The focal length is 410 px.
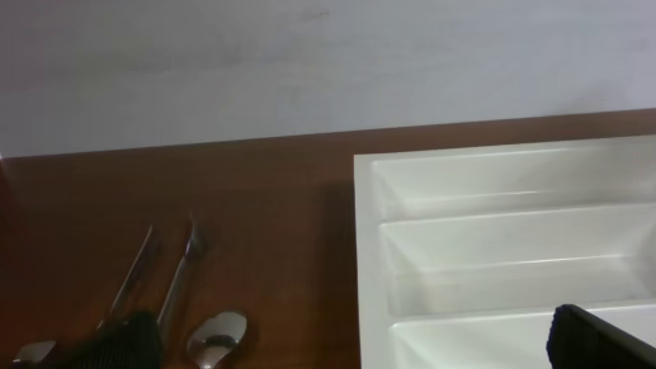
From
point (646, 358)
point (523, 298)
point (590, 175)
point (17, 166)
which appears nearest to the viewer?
point (646, 358)

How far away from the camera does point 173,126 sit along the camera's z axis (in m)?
0.639

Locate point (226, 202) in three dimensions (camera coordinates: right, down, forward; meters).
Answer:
(-0.116, 0.020, 0.487)

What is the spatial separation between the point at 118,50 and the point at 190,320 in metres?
0.431

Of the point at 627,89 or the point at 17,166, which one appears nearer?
the point at 627,89

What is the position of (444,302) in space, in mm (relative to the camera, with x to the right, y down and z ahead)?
(92, 92, 317)

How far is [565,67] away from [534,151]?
0.243 meters

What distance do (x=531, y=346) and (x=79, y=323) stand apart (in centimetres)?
34.1

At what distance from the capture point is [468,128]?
59.5 centimetres

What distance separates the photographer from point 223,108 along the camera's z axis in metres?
0.623

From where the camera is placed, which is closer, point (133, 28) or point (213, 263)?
point (213, 263)

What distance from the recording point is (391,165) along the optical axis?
42.4 cm

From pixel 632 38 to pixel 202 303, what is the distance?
64.5cm

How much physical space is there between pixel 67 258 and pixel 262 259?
0.201 m

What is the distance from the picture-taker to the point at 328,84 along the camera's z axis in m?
0.600

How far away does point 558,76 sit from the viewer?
0.577 metres

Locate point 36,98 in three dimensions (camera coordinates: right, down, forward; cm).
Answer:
(-42.4, -12.6, 62.8)

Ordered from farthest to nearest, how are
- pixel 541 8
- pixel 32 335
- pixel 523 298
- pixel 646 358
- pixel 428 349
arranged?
pixel 541 8 > pixel 32 335 > pixel 523 298 > pixel 428 349 > pixel 646 358

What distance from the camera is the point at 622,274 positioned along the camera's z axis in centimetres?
31.5

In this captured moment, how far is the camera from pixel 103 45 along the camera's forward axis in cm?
58.9

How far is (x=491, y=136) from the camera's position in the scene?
0.565m

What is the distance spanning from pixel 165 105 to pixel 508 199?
19.38 inches

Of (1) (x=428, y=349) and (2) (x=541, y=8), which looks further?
(2) (x=541, y=8)
